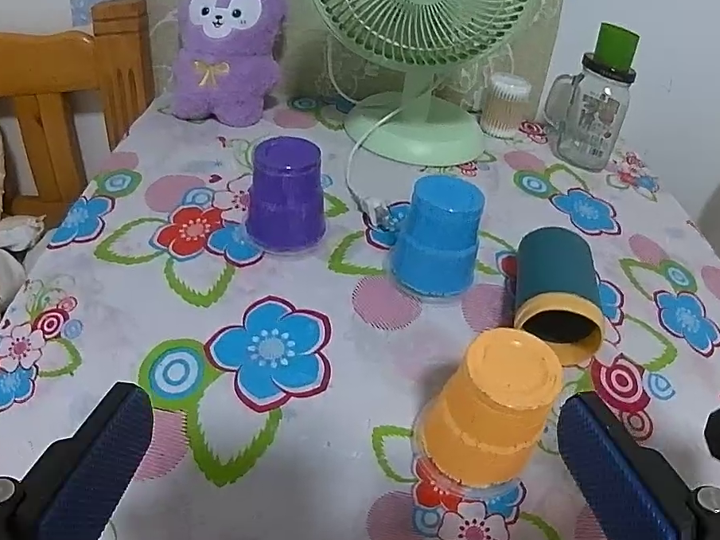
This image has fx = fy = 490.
which is bigger, the purple plush toy seen at 233,9 or the purple cup seen at 286,196, in real life?
Answer:
The purple plush toy
I need the green lid seen at 617,45 at the blue cup seen at 436,246. Do I move it left or right in the picture?
Answer:
Left
From the camera's view, to reach the green lid seen at 617,45, which way must the purple cup seen at 286,196 travel horizontally?
Answer:
Right
Is the blue cup seen at 436,246 narrow enough to grasp if the fingers open to 10 centimetres?
Answer:
Yes
Consider the purple plush toy seen at 233,9. Is the green lid seen at 617,45 to its right or its left in the image?
Answer:
Right
